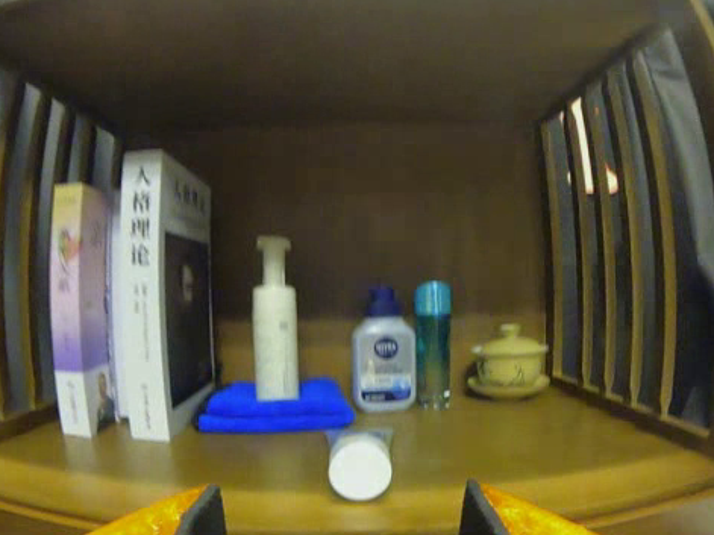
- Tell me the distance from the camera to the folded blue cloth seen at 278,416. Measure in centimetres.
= 39.8
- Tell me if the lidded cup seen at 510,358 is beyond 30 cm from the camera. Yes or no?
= Yes
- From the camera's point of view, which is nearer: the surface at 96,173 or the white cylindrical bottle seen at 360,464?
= white cylindrical bottle seen at 360,464
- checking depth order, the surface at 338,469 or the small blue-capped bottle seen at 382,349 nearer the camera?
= surface at 338,469
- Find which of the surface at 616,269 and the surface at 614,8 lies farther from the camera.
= surface at 616,269
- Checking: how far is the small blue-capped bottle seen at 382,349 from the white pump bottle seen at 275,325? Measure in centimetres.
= 10.5
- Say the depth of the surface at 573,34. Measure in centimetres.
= 33.4
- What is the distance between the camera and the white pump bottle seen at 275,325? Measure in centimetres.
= 46.5
